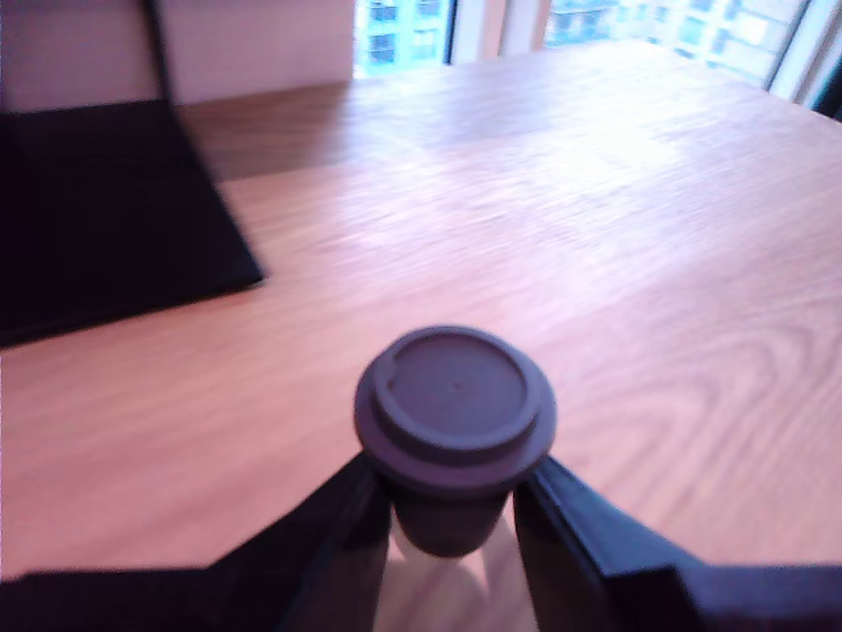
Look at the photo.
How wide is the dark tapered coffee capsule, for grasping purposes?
3.2 centimetres
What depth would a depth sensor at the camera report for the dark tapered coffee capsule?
10.1 centimetres
